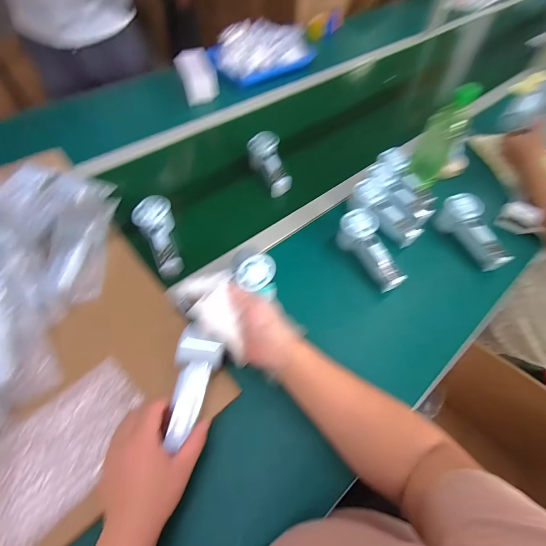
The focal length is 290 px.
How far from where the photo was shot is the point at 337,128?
4.621 feet

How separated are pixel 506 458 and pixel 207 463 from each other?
120.3 centimetres

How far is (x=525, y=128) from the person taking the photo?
671mm

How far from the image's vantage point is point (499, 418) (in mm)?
1024

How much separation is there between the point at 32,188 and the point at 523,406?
1468mm

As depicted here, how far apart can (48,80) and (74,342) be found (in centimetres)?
110.3

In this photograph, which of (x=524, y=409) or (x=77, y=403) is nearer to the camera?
(x=77, y=403)

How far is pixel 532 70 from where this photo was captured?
0.972 metres

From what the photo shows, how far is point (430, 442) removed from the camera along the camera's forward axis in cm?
33.0

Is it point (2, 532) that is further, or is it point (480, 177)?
point (480, 177)

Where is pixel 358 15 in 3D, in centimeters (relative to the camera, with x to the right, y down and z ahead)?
(54.7, -164.5, 184.0)

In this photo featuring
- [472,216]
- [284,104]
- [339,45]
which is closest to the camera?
[472,216]

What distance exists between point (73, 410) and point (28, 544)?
128 millimetres

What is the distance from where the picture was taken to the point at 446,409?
119.5 centimetres

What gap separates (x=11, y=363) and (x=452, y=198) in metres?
0.767

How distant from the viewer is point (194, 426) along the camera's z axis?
0.356 metres

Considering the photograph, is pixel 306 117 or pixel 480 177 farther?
pixel 306 117

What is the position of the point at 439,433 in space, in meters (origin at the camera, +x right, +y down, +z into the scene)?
(0.192, 0.185, 0.332)

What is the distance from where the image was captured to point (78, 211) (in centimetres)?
56.8

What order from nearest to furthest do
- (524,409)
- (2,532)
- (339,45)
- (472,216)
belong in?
(2,532) < (472,216) < (524,409) < (339,45)

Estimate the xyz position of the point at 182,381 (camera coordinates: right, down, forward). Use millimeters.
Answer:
(-119, 142, 378)

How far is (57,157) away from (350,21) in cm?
208.5

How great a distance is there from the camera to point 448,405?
1188mm
